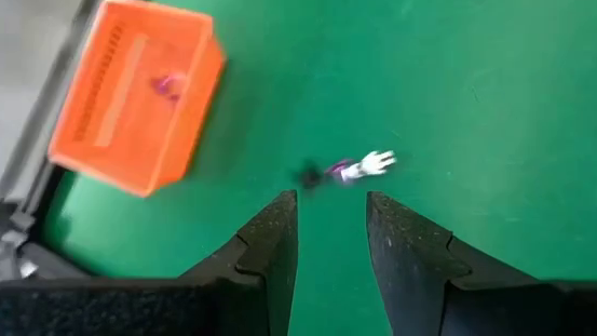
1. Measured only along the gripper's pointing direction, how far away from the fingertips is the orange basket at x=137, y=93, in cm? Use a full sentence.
The forward offset of the orange basket at x=137, y=93 from the gripper's fingertips along the gripper's axis is 24.8 centimetres.
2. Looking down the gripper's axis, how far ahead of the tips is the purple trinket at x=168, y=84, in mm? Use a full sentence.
The gripper's remaining advance to be level with the purple trinket at x=168, y=84 is 245 millimetres.
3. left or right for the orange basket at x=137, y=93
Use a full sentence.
To grasp the orange basket at x=137, y=93, the jaws have to slide left.
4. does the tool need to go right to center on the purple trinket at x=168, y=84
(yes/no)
No
